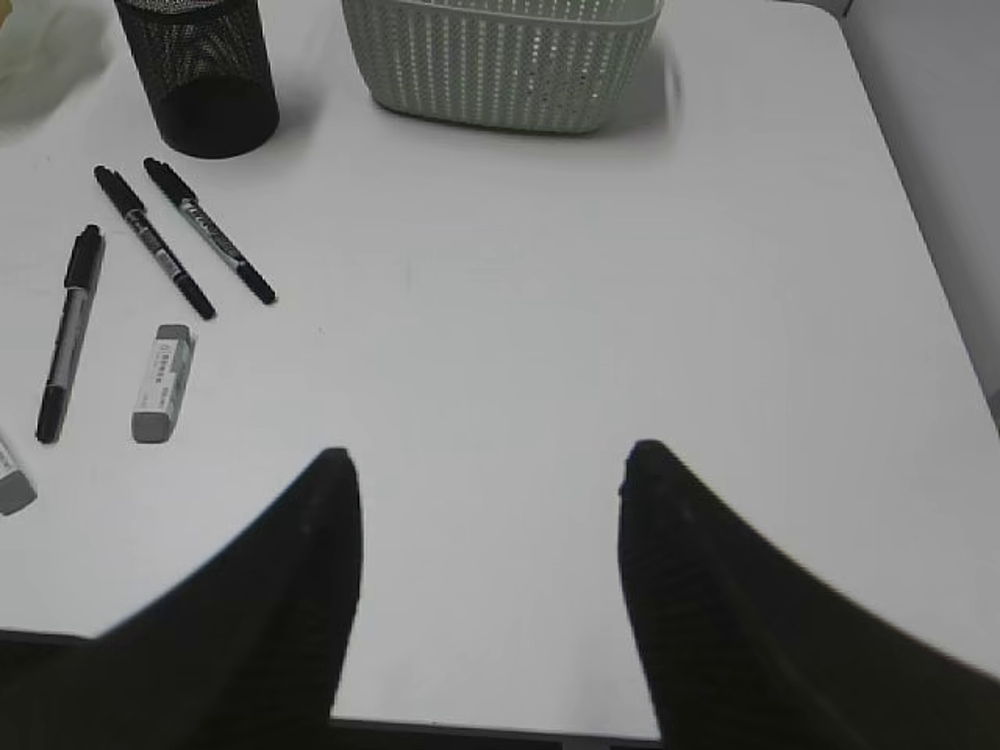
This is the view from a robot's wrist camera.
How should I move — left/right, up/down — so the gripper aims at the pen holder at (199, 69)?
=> left: 16.0cm, up: 3.5cm
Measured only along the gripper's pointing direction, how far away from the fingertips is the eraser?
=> 23.1cm
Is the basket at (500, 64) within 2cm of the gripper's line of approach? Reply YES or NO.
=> NO
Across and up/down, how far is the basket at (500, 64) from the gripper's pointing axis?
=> right: 1.1cm, up: 3.6cm
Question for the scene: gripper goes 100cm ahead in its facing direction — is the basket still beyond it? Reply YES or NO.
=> NO
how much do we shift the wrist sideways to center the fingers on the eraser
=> left: 15.4cm
